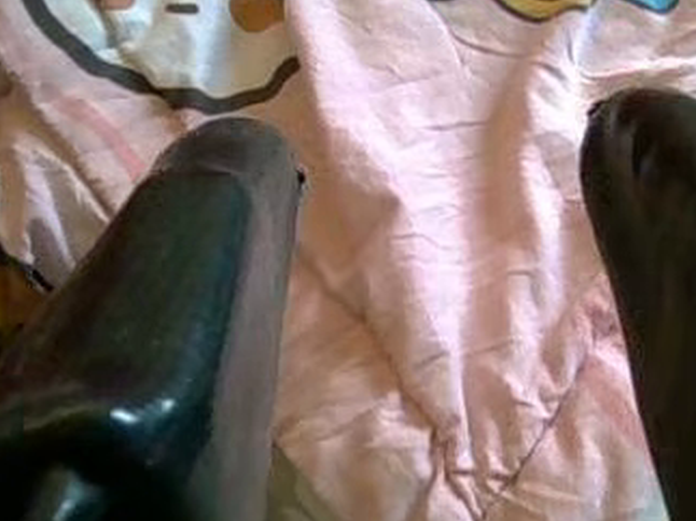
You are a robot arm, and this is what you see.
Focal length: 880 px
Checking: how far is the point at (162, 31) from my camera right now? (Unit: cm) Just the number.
42.9
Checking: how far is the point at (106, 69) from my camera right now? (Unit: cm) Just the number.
42.1
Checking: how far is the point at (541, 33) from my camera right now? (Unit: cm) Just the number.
41.2
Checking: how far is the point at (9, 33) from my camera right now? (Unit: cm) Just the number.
41.7
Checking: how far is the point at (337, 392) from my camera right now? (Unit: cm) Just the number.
34.5
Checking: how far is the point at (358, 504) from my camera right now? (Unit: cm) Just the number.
32.5
